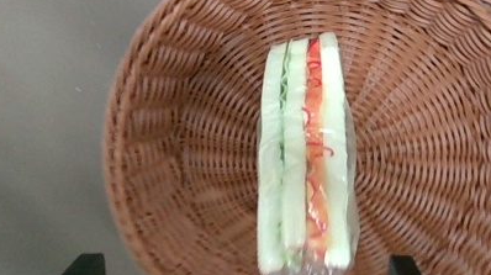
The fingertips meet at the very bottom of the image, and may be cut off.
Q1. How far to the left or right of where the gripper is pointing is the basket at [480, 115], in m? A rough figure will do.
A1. About 0.15 m right, I think.

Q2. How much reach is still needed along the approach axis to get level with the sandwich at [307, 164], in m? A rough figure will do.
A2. 0.10 m.

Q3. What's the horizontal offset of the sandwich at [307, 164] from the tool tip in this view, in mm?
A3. It comes to 25 mm right.

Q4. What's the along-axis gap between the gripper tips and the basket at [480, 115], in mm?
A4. The basket at [480, 115] is 172 mm ahead.

